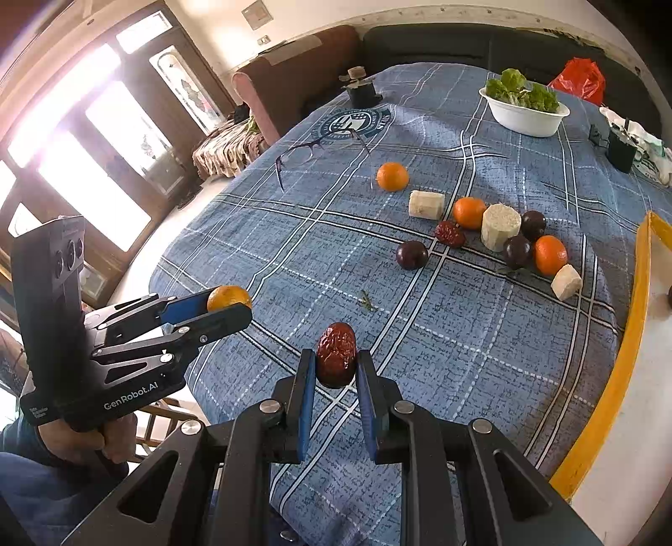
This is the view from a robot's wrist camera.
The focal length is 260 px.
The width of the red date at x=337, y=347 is 0.02m.
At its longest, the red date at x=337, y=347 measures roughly 0.03m.
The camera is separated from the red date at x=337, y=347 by 0.12m.
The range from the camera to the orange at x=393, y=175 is 0.27m.
